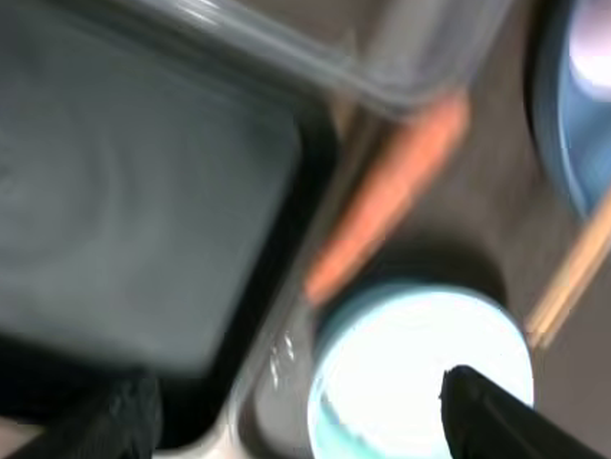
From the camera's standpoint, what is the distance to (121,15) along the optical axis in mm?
212

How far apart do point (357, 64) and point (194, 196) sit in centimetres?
10.7

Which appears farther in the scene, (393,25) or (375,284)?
(375,284)

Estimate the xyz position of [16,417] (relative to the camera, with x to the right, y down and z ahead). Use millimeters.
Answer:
(-151, 99, 240)

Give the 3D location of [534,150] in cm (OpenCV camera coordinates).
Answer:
(13.0, -4.5, 26.7)

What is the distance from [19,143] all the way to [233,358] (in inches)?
6.03

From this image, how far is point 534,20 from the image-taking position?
0.820ft

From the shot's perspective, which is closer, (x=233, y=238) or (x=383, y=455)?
(x=233, y=238)

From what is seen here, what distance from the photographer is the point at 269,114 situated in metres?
0.235

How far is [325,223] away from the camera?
0.246m

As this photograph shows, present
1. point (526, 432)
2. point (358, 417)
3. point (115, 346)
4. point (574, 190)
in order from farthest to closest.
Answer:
point (358, 417) > point (115, 346) > point (574, 190) > point (526, 432)

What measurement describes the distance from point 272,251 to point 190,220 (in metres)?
0.046

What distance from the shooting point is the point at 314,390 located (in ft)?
0.798

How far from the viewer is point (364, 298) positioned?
0.855ft

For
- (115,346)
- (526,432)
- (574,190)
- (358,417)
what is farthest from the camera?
(358,417)

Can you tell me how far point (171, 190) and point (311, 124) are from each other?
0.078 m

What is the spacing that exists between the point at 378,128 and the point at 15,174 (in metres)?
0.180

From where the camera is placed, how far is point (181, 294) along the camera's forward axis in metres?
0.246

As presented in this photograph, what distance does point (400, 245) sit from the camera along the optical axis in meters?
0.264

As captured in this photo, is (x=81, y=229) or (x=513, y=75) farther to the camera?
(x=513, y=75)

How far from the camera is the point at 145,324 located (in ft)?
0.806

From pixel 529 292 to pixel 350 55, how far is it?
17.9cm

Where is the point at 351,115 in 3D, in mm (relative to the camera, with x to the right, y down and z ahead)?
(24, -59, 243)
